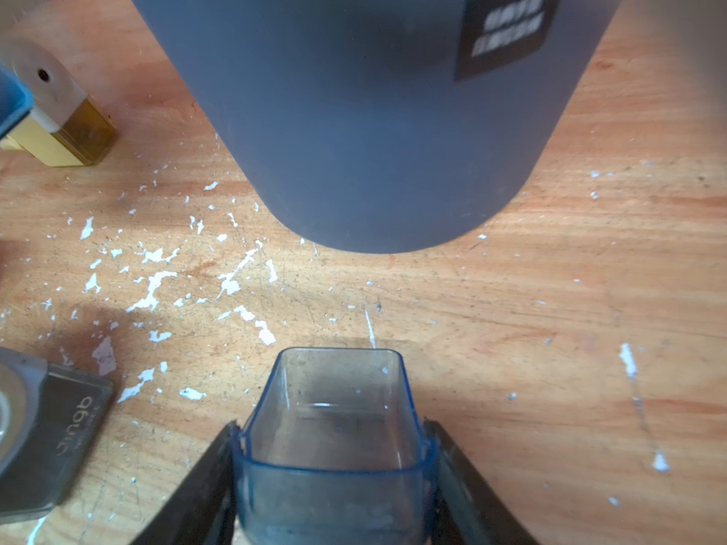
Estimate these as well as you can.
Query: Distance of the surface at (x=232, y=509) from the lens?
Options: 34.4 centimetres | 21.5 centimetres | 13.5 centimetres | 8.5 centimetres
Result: 8.5 centimetres
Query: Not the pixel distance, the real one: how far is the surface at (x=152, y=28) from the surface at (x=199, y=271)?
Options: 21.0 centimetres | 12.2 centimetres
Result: 12.2 centimetres
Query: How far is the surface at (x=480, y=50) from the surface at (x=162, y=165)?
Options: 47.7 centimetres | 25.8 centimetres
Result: 25.8 centimetres
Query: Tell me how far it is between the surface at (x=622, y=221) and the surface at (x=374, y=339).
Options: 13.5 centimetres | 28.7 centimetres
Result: 13.5 centimetres
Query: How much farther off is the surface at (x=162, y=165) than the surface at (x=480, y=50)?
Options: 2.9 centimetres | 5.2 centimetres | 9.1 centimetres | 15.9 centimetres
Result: 15.9 centimetres
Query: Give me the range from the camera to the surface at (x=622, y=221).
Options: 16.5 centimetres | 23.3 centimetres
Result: 16.5 centimetres
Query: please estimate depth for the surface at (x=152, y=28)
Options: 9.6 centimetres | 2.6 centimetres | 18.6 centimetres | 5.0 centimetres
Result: 9.6 centimetres
